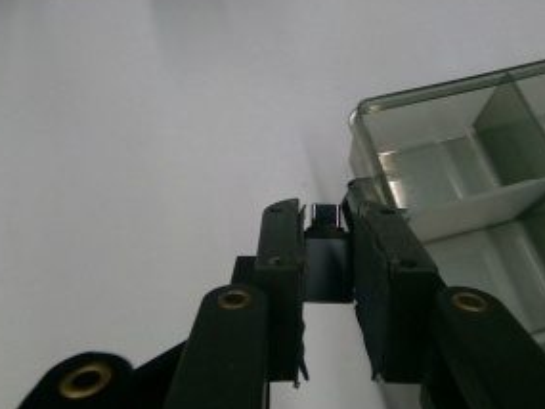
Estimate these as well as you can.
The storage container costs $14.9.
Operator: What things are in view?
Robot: A gripper, a small dark object, and a clear divided container
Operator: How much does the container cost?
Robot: $14.9
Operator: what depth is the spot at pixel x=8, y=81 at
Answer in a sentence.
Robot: In camera coordinates, the spot at pixel x=8, y=81 has a depth of 232mm.
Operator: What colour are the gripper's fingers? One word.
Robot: Black
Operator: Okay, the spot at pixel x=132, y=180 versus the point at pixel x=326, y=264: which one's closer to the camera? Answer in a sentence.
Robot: Depth-wise, of the spot at pixel x=132, y=180 and the point at pixel x=326, y=264, the nearer is the point at pixel x=326, y=264.
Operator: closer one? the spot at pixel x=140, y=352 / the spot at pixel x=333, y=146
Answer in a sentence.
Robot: Between the spot at pixel x=140, y=352 and the spot at pixel x=333, y=146, the one more in the foreground is the spot at pixel x=140, y=352.
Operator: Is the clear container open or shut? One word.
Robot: Open
